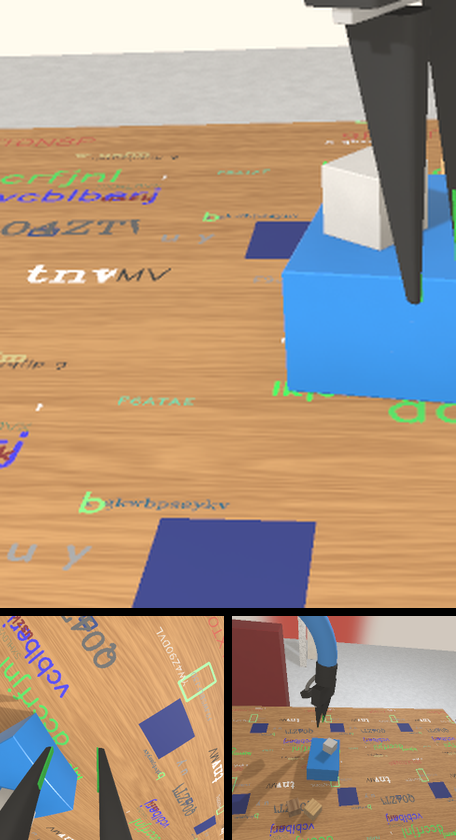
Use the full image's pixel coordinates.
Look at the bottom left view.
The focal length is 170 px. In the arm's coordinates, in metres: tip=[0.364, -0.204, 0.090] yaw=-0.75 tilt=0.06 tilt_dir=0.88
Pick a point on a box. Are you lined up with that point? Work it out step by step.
Box: at (14, 765)
Spot straight below the gripper: (83, 711)
Error right in the image ~ -0.063 m
Error up in the image ~ -0.034 m
Image right, in the arm's axes = (cos(yaw), sin(yaw)) = (cos(-0.75), sin(-0.75)) = (0.732, -0.682)
Image up, in the arm's axes = (-sin(yaw), cos(yaw)) = (0.682, 0.732)
Move = error right * image right + error up * image up = -0.063 * (0.732, -0.682) + (-0.034) * (0.682, 0.732) = (-0.069, 0.018) m
Target = tip + move = (0.364, -0.204) + (-0.069, 0.018) = (0.295, -0.186) m
Distance to move = sqrt((-0.069)**2 + 0.018**2) = 0.071 m
Lined up (within 0.02 m)? 0.071 >= 0.02, so no
